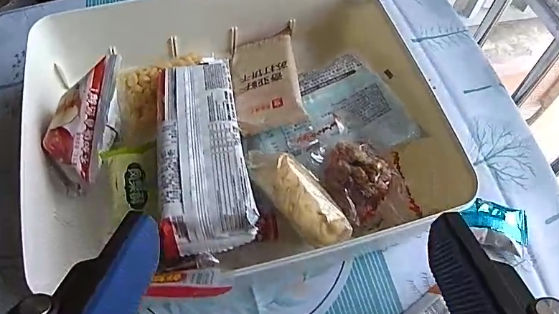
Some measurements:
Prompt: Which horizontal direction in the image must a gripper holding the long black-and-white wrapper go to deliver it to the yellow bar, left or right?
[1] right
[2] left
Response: [1] right

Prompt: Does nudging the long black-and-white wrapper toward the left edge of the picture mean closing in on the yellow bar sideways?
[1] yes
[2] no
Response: [2] no

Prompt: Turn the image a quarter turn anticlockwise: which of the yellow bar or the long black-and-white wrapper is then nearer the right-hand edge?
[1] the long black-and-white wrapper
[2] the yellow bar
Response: [2] the yellow bar

